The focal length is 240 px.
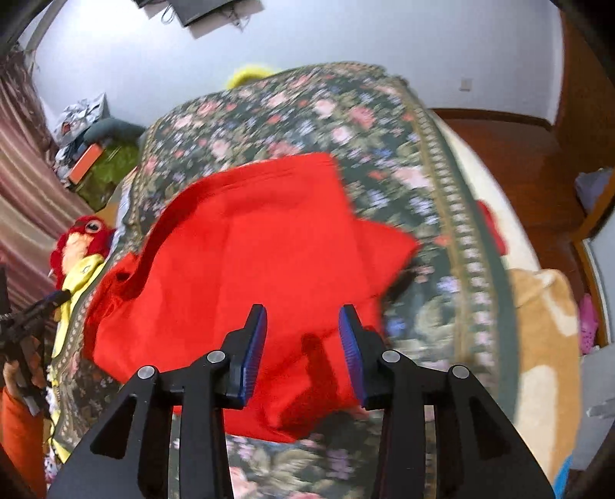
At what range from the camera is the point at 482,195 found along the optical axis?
25.8cm

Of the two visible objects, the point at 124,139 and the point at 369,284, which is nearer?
the point at 369,284

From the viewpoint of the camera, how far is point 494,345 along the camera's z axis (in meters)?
0.137

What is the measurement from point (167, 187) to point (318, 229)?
1.453ft

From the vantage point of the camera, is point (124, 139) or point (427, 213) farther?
point (124, 139)

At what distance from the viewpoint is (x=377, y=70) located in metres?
0.462

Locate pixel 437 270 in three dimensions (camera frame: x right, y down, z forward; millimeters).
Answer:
(131, 16, 197)

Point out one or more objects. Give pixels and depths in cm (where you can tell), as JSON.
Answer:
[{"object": "floral bedspread", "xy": [292, 110], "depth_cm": 38.3}, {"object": "wooden floor", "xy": [511, 154]}, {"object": "tan blanket", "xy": [546, 345]}]

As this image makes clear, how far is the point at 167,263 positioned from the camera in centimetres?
22.8

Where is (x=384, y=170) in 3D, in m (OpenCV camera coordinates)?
(0.118, -0.117, 0.300)

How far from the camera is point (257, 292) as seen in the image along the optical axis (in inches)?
7.45

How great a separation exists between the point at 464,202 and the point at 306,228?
20.8cm

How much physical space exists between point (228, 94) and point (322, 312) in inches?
24.80

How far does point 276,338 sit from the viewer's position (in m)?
0.161

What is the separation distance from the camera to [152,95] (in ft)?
3.332

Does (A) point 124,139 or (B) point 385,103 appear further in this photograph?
(A) point 124,139

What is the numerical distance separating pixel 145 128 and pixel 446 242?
181.3 centimetres

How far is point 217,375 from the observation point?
0.068m
